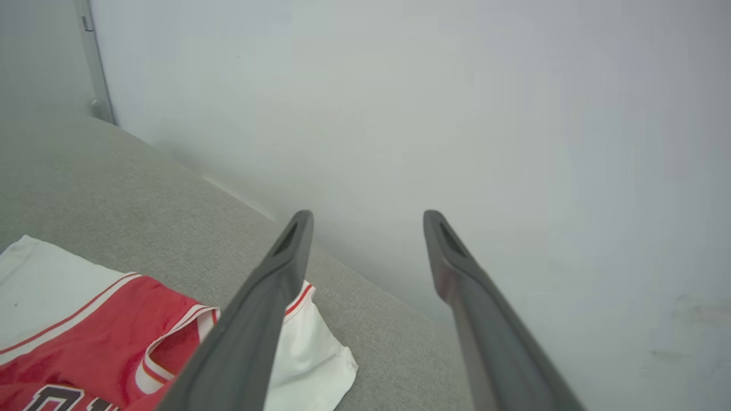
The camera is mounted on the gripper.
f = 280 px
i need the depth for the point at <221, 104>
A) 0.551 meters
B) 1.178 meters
A

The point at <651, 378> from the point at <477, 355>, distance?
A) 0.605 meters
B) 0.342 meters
A

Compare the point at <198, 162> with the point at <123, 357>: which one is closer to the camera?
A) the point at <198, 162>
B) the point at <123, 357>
B

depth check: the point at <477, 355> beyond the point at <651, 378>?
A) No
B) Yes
A

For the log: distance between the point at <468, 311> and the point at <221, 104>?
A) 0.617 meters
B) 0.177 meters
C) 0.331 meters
A

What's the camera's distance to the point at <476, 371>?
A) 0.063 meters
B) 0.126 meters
A

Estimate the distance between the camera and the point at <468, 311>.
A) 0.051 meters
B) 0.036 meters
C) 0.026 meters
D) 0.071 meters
D

